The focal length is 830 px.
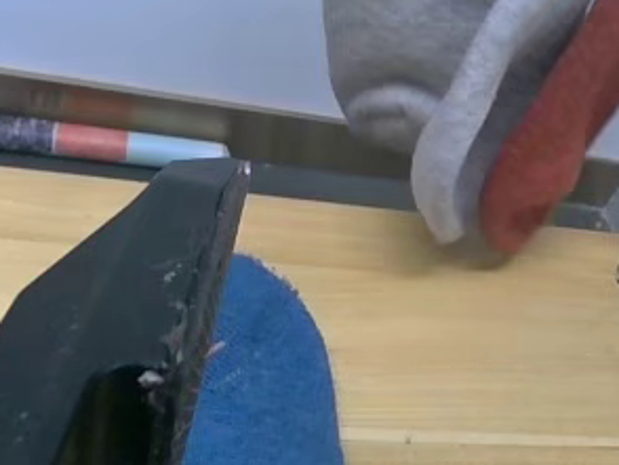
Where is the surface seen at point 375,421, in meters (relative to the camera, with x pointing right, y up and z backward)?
(0.022, -0.062, -0.277)

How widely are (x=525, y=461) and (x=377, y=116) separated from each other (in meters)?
0.14

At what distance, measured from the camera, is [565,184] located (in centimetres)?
30.8

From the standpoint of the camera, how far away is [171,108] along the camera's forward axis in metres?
1.07

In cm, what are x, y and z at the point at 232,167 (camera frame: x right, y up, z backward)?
(-0.8, 0.7, -9.1)

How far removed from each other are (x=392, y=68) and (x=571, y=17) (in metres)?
0.07

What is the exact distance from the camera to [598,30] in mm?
278

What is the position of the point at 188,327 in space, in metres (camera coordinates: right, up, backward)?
(-0.010, -0.008, -0.068)

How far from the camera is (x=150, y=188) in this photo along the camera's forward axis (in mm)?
85

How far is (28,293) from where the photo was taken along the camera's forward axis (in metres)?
0.07

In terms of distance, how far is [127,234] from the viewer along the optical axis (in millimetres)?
77

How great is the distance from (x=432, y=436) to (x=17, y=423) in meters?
0.23

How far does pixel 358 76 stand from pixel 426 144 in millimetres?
54

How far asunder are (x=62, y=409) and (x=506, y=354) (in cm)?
25.4

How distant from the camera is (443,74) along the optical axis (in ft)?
1.03

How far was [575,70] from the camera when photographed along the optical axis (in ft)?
0.93

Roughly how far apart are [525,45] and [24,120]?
894 mm

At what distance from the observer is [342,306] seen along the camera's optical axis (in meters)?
0.31
